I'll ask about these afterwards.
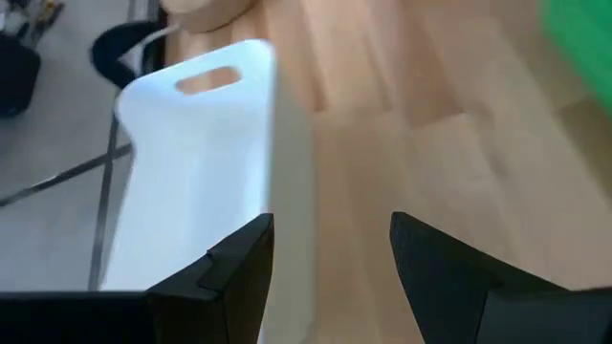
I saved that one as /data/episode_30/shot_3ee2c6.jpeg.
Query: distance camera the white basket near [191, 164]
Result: 29.5cm
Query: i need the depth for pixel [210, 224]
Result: 26.3cm
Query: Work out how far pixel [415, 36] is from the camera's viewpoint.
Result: 24.6cm
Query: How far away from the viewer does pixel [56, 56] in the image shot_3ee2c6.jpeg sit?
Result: 266.0cm
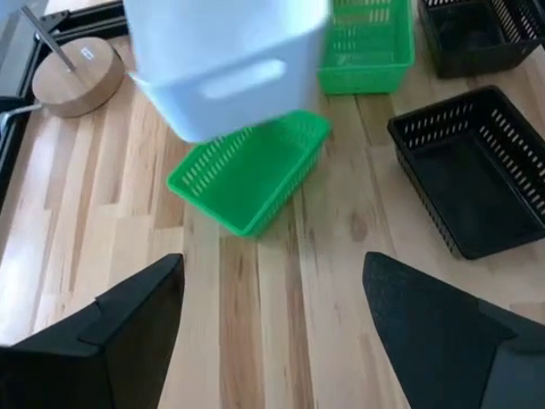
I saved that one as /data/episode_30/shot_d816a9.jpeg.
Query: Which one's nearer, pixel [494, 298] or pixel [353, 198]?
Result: pixel [494, 298]
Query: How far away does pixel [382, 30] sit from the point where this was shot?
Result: 51.3cm
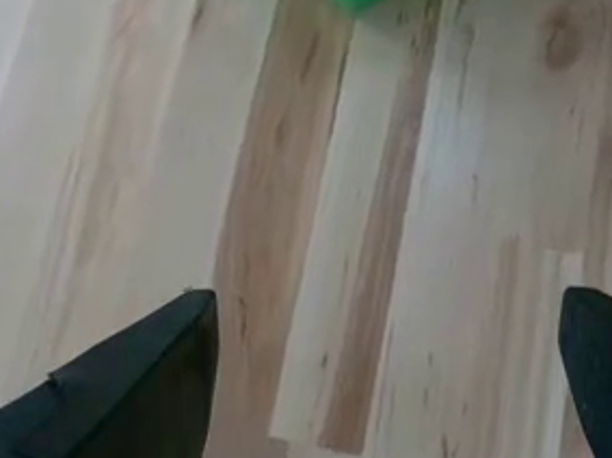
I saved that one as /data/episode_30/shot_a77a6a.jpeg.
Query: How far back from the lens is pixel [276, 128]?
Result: 36.2cm
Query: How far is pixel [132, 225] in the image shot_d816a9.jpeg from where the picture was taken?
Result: 44.4cm
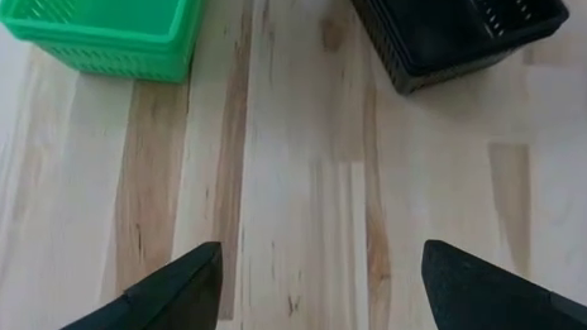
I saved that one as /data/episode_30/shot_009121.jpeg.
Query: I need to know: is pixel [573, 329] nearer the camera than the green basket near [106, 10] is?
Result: yes
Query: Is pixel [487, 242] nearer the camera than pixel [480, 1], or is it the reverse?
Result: pixel [487, 242]
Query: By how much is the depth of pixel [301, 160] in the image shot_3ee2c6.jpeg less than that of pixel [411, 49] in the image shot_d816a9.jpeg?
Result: 20.5cm
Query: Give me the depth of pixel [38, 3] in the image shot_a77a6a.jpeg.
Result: 39.0cm
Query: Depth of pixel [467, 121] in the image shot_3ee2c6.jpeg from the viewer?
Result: 20.5cm
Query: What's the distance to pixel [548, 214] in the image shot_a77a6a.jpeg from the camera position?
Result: 34.0cm
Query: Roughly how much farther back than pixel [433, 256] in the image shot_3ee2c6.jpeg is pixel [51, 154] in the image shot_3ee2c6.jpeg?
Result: 212.0cm
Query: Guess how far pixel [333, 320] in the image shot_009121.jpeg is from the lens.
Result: 26.2cm
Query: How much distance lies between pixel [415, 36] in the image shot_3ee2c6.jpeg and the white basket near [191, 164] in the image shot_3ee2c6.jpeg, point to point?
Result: 22.6cm
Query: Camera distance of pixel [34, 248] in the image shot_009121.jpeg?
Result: 27.3cm
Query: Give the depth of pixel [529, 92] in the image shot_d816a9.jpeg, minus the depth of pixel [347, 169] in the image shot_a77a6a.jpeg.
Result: 8.5cm
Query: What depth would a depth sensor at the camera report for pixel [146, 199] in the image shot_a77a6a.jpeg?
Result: 36.2cm
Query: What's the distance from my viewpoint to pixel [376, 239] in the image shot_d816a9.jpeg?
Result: 39.0cm
